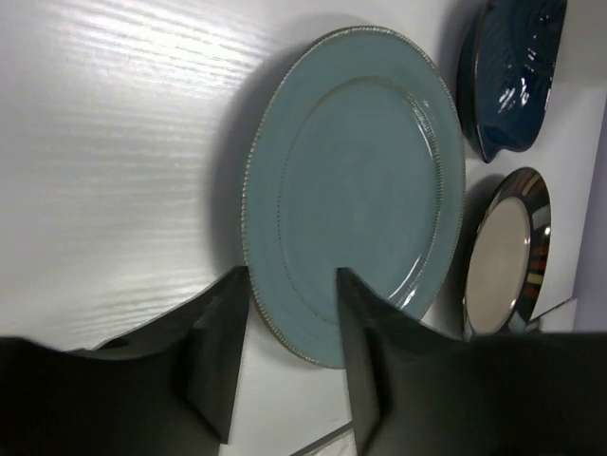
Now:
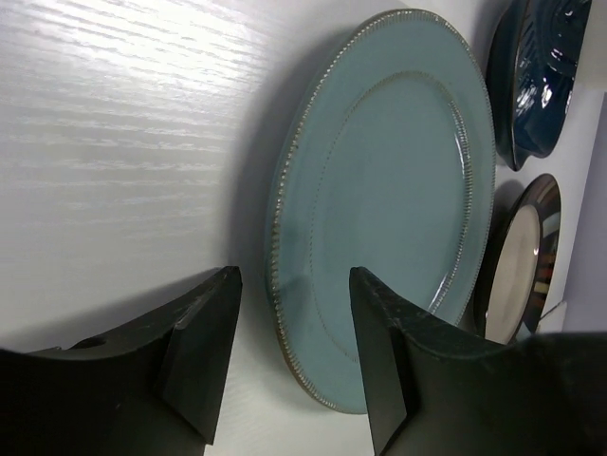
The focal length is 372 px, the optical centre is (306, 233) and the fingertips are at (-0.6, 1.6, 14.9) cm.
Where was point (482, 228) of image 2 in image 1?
[455, 216]
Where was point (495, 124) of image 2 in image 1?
[462, 122]
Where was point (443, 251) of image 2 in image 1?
[416, 235]
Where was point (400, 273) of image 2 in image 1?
[371, 250]
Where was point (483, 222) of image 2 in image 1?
[455, 211]
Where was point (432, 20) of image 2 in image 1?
[385, 33]
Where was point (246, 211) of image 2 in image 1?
[223, 191]
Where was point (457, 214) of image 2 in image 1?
[429, 203]
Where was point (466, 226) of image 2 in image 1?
[438, 214]
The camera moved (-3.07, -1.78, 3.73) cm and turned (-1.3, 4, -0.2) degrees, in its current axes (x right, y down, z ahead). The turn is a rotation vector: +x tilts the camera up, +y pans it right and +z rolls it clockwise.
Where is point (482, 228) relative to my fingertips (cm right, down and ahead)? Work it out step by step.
Match in image 1: (455, 216)
Lens distortion: small
Corrected for the turn = (455, 216) rotated by (1.3, -4, 0.2) degrees = (426, 209)
Parallax in x = 426 - 482 = -56 px
Pixels from centre = 426 - 306 = 120 px
Depth = (focal length · move right - pixels from centre · move ahead) / parallax = (372 · (-3.07) - 120 · 3.73) / (-56) = (-1142.04 - 447.6) / (-56) = -1589.64 / (-56) = 28.4 cm
Right of the camera = (x - centre x) · depth / focal length = (482 - 306) · 28.4 / 372 = 13.4 cm
Down from the camera = (y - centre y) · depth / focal length = (228 - 233) · 28.4 / 372 = -0.4 cm
Offset = (right, down, depth) - fingertips = (13.4, -0.4, 28.4) - (-0.6, 1.6, 14.9) = (14.0, -2.0, 13.5) cm
Between the fingers? no
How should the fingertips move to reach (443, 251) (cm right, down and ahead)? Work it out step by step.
Match in image 1: (416, 235)
Lens distortion: small
Corrected for the turn = (416, 235) rotated by (1.3, -4, 0.2) degrees = (388, 227)
Parallax in x = 388 - 443 = -55 px
Pixels from centre = 388 - 306 = 82 px
Depth = (focal length · move right - pixels from centre · move ahead) / parallax = (372 · (-3.07) - 82 · 3.73) / (-55) = (-1142.04 - 305.86) / (-55) = -1447.9 / (-55) = 26.3 cm
Right of the camera = (x - centre x) · depth / focal length = (443 - 306) · 26.3 / 372 = 9.7 cm
Down from the camera = (y - centre y) · depth / focal length = (251 - 233) · 26.3 / 372 = 1.3 cm
Offset = (right, down, depth) - fingertips = (9.7, 1.3, 26.3) - (-0.6, 1.6, 14.9) = (10.3, -0.3, 11.4) cm
Between the fingers? no
